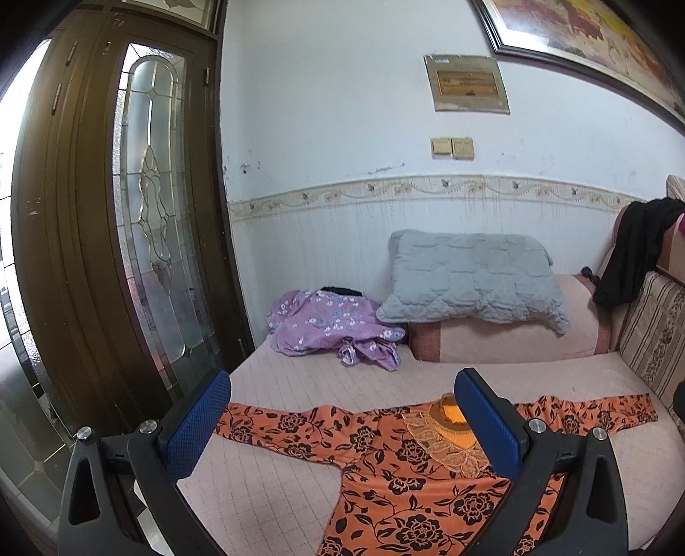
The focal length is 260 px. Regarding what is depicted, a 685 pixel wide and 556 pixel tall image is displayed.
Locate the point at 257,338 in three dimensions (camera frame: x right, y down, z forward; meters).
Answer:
(-0.456, 0.245, 1.373)

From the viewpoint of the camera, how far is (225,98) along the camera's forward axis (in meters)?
0.974

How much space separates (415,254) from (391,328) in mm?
274

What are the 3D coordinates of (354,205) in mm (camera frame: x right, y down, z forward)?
(55, -366, 1057)

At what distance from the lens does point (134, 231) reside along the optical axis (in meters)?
0.700

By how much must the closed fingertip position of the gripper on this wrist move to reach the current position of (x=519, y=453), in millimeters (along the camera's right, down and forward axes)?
(54, 13, -76)

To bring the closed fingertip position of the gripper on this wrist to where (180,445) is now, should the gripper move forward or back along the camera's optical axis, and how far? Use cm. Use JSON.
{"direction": "back", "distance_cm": 6.8}

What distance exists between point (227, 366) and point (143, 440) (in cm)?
127.8

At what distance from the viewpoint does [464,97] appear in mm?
752

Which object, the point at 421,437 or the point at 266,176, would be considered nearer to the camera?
the point at 421,437

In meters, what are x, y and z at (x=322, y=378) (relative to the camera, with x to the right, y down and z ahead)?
(-0.057, 0.251, 0.746)

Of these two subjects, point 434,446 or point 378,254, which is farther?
point 378,254

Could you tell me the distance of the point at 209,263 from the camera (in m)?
1.078

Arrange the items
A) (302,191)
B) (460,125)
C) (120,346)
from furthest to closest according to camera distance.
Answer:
(302,191)
(460,125)
(120,346)

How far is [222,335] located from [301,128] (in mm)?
1031

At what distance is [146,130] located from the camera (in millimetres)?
653

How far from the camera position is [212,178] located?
103.8 centimetres

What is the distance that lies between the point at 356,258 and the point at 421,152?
0.529 meters

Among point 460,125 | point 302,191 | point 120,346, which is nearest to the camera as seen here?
point 120,346

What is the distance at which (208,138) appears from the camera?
96.7cm

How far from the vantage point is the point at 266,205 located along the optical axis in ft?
3.874

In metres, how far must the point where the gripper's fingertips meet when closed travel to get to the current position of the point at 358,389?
0.607

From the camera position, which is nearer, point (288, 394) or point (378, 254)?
point (288, 394)

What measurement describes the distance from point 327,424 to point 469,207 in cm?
90.8

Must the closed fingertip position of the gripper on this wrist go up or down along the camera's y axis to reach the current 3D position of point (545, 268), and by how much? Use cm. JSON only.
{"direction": "up", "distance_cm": 11.5}

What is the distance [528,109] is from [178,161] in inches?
58.31

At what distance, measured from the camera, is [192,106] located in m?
0.826
